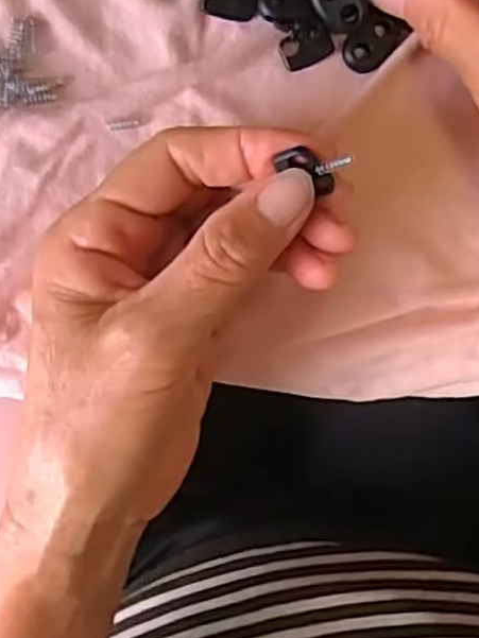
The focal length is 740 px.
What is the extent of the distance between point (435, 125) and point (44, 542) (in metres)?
0.181

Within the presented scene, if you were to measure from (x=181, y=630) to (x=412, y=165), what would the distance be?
0.218 metres

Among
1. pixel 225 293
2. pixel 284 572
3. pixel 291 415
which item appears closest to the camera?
pixel 225 293

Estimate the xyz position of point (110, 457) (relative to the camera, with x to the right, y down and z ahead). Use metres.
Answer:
(-0.034, 0.036, 0.201)

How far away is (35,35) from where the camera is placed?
0.794ft

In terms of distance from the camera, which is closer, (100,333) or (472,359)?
(100,333)

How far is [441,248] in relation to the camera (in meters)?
0.251

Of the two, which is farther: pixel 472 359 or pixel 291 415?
pixel 291 415

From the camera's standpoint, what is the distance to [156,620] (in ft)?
1.095

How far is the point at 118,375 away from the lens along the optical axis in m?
0.196

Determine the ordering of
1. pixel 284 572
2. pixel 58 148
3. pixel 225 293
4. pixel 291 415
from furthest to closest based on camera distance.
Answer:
1. pixel 291 415
2. pixel 284 572
3. pixel 58 148
4. pixel 225 293

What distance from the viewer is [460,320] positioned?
251mm

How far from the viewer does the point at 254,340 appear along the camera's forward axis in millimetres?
251

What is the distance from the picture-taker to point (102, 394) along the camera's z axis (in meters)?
0.198

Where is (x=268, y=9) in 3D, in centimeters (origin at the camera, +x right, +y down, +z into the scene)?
(1.0, -10.4, 24.0)

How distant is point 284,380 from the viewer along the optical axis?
25.7cm

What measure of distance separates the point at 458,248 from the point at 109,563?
0.499ft

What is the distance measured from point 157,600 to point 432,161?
8.85 inches

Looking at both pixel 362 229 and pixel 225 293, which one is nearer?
pixel 225 293

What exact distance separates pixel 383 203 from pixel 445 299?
3.9 cm

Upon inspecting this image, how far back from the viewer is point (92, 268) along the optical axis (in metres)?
0.206

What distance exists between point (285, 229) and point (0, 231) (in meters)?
0.101

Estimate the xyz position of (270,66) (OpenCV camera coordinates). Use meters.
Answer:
(0.011, -0.086, 0.246)
